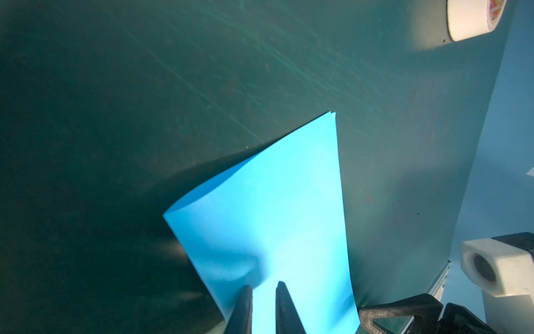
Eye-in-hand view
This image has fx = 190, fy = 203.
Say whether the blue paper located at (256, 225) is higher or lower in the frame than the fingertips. In the frame, the blue paper located at (256, 225) appears higher than the fingertips.
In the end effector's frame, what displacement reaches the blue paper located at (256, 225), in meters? 0.003m left, 0.027m up and 0.009m forward.
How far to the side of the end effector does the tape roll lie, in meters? 0.180m right to line up with the tape roll.
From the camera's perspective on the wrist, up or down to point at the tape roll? Shift up, then it points at the tape roll.
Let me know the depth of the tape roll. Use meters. Looks like 0.159m.
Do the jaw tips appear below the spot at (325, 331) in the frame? No.
